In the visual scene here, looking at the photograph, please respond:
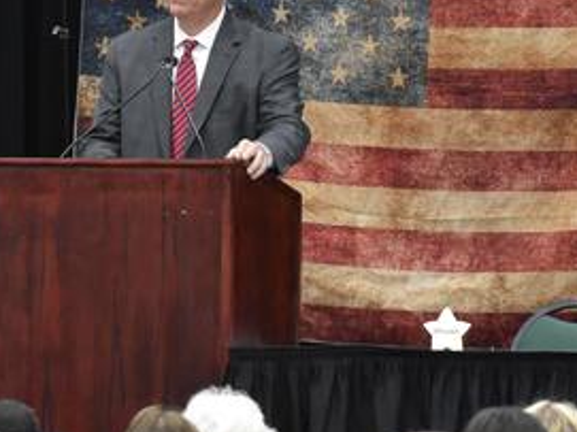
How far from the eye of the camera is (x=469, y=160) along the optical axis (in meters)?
20.0

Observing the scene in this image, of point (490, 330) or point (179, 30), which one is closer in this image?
point (179, 30)

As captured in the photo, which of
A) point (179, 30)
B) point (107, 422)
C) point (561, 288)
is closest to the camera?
point (107, 422)

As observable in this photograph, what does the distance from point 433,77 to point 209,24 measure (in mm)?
4728

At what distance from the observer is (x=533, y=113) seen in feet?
65.4

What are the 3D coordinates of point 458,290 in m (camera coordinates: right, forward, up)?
(0.69, 19.94, -0.30)

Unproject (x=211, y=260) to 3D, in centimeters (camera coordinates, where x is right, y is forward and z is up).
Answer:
(-20, 1284, -12)

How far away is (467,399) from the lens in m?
13.9

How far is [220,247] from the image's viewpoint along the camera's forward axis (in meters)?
12.8

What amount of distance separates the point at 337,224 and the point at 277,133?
220 inches

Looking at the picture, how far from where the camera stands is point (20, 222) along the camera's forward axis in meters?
13.0

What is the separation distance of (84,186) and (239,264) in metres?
0.46

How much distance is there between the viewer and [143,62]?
49.9 ft

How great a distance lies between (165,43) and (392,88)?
476 centimetres

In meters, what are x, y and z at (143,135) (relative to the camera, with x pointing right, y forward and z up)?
(-0.44, 14.98, 0.25)

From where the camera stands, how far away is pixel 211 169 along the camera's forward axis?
12.8 meters

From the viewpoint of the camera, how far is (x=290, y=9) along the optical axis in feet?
65.8

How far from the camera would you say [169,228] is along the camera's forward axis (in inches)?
507

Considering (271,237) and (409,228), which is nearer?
(271,237)

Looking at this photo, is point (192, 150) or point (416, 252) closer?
point (192, 150)

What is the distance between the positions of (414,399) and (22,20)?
733cm

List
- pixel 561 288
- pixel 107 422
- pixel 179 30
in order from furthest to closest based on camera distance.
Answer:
pixel 561 288, pixel 179 30, pixel 107 422

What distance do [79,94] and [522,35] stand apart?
1812 mm
